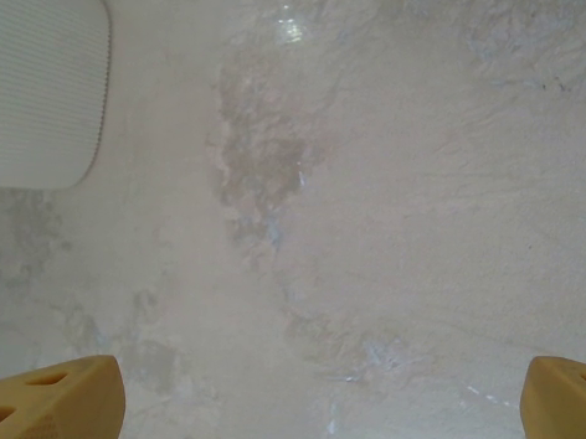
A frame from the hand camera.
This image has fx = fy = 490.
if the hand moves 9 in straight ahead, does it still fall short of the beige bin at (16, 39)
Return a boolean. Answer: true
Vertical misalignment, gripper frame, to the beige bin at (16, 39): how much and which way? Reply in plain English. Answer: Go 0.6 in up.
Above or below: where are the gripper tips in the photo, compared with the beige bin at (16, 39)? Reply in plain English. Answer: The gripper tips appear below the beige bin at (16, 39) in the photo.
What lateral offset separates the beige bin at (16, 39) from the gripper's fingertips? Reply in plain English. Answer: Looks like 9.7 in to the left.
